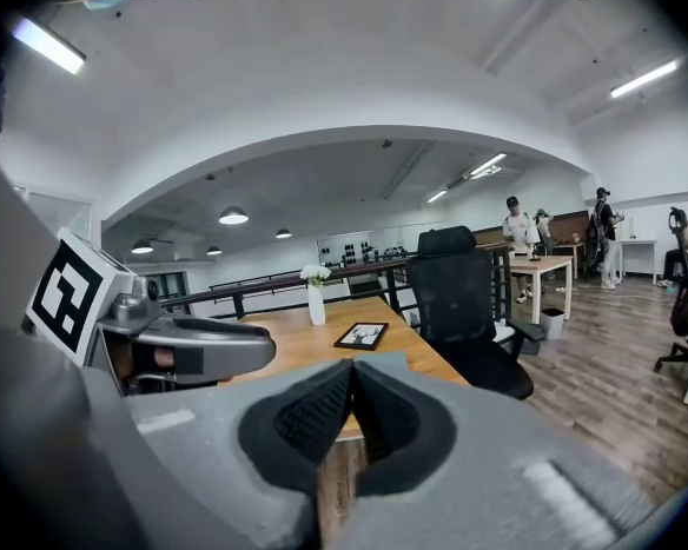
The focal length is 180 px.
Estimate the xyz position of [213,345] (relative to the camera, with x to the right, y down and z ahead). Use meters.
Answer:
(-0.086, 0.047, 0.100)

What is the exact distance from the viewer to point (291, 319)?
3.356ft

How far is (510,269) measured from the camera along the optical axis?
1494 millimetres

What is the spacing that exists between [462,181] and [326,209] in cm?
454.8

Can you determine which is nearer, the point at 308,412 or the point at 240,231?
the point at 308,412

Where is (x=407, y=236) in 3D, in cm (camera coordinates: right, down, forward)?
(238.9, -147.8, 645.1)

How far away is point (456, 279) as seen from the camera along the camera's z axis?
933mm

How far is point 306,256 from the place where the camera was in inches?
253.29

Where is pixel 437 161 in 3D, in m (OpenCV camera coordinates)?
(2.547, -3.098, 4.038)

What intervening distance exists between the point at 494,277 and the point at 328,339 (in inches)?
79.36

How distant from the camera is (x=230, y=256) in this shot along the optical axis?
604.6 centimetres

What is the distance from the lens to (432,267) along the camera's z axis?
0.990m

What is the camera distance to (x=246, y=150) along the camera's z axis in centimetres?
127.4

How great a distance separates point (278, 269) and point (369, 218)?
379.4 cm

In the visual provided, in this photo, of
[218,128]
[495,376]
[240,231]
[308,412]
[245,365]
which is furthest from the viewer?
[240,231]

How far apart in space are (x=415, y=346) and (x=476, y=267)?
70.5cm

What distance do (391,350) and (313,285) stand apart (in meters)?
0.483

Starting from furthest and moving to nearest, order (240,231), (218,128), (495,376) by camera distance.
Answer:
(240,231) > (218,128) > (495,376)

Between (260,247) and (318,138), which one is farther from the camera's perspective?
(260,247)

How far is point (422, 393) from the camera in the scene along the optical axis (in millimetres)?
61

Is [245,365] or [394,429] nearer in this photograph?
[394,429]

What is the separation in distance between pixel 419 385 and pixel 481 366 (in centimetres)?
99.1

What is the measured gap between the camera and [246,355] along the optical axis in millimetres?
115
